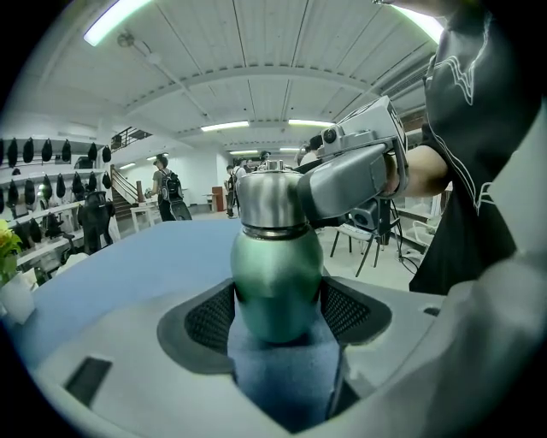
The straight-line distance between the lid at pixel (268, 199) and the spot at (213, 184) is 5.2 m.
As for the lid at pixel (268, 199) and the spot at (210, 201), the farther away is the spot at (210, 201).
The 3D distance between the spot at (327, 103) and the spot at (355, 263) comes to 3.3 m.
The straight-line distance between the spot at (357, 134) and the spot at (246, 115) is 3.9 m.
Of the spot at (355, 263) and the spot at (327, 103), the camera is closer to the spot at (355, 263).
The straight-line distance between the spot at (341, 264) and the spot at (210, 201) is 4.7 m.
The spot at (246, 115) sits 2.9 m from the camera.
